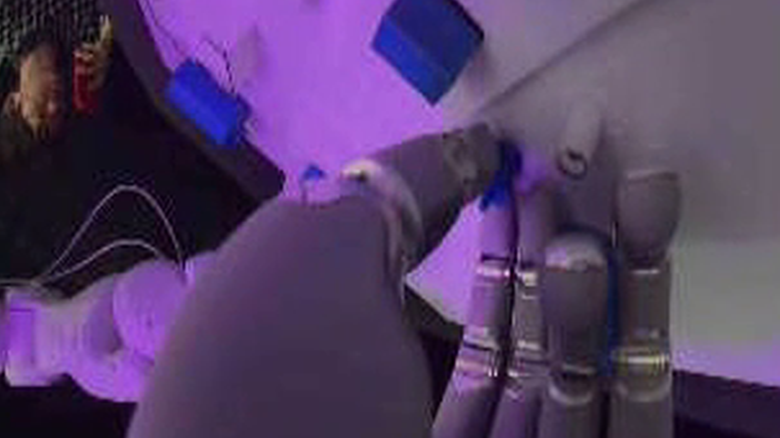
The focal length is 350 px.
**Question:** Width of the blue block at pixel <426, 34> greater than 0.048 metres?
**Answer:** No.

